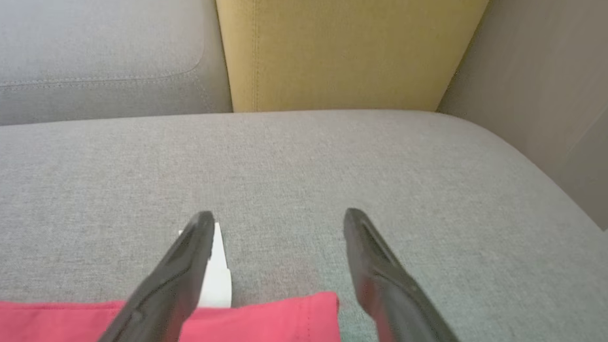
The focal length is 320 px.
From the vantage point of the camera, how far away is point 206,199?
0.214 metres

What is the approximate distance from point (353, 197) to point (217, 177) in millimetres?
101

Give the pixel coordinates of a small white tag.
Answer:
(216, 266)

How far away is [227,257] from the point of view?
0.597 ft

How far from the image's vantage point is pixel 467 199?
259 millimetres

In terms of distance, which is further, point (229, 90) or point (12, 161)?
point (229, 90)

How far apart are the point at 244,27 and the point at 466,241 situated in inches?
12.65

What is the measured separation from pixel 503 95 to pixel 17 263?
51.0 cm

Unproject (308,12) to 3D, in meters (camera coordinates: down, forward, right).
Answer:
(-0.168, 0.354, 0.004)

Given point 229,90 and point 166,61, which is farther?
point 229,90

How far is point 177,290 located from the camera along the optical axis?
0.241ft

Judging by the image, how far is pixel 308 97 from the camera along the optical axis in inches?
16.75

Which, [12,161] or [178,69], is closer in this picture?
[12,161]

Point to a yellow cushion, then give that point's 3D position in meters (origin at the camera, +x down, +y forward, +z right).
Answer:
(345, 18), at (-0.165, 0.365, 0.044)

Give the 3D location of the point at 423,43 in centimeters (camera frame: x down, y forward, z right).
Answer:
(-15.3, 41.2, 14.2)

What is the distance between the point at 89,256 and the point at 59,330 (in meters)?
0.045

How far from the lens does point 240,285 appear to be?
17.1 cm

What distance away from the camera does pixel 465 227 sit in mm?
234

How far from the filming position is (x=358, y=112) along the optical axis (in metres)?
0.364
